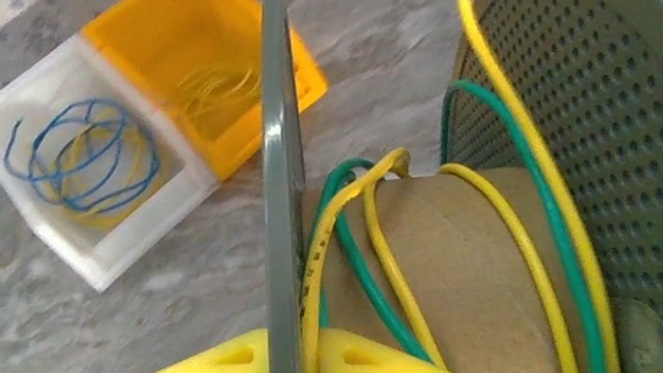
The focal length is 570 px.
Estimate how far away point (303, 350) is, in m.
0.080
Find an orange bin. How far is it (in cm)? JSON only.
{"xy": [198, 20], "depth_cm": 55.7}
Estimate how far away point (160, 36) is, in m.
0.539
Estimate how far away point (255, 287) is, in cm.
42.5
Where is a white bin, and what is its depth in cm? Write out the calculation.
Location: (95, 236)
Edges: (23, 215), (148, 102)
Size in pixels = sqrt((148 - 23)^2 + (215 - 102)^2) = 169 px
Actual size ≈ 12.1 cm
Depth = focal length * actual size / size in pixels = 570 * 12.1 / 169 = 40.8 cm
